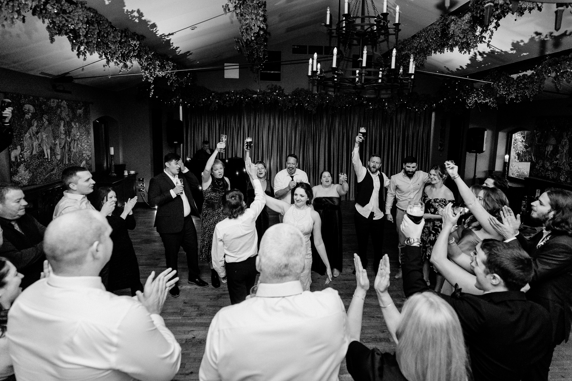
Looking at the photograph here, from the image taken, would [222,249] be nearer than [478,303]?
No

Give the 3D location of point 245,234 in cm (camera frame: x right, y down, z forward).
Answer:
(-31, 34, 299)

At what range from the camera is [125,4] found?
13.6 ft

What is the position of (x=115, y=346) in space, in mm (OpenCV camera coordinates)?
(-538, 492, 1213)

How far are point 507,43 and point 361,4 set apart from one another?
2478mm

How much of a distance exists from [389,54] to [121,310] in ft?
25.6

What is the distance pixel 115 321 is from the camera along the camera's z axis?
120 centimetres

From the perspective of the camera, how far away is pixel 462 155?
31.2 feet

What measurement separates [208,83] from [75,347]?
887cm

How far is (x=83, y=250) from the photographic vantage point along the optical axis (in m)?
1.27

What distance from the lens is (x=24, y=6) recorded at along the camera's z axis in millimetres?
2928

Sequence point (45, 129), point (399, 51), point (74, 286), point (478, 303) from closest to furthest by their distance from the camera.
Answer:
point (74, 286), point (478, 303), point (45, 129), point (399, 51)

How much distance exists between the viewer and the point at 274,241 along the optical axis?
1.43 metres

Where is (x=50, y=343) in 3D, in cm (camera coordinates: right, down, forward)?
(-75, 49, 123)

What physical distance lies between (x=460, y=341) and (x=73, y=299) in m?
1.25

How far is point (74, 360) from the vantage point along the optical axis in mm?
1222

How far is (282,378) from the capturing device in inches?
51.7

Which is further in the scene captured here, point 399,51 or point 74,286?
point 399,51

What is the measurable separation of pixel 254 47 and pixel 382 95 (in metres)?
5.52

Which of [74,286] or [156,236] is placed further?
[156,236]

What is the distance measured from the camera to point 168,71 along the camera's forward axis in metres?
5.98

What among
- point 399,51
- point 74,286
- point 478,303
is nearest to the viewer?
point 74,286

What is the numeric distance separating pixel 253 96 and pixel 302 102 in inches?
43.4
